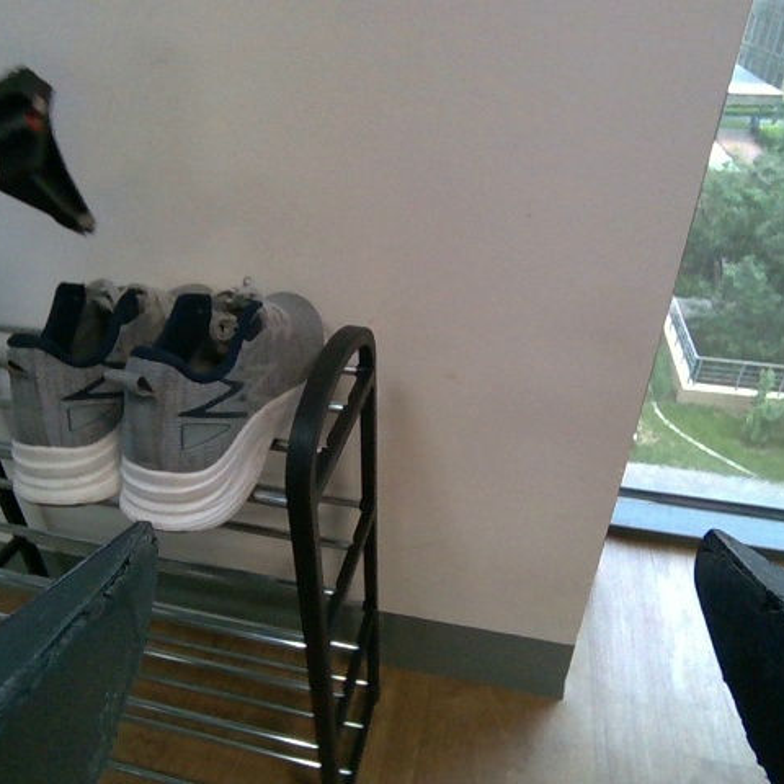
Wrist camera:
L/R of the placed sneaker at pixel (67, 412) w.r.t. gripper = left
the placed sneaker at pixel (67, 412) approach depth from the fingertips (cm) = 28.9
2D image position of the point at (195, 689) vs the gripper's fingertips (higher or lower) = lower
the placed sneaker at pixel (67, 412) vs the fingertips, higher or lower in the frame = higher
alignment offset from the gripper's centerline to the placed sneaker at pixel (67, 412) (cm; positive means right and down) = (-21.1, 15.1)
